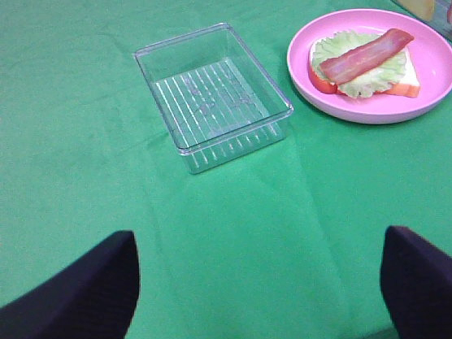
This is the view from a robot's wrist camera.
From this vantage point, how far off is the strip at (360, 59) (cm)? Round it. 51 centimeters
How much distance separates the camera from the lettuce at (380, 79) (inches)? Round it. 19 inches
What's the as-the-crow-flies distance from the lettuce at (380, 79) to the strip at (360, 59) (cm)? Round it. 4 centimeters
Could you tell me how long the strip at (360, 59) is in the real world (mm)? 124 millimeters
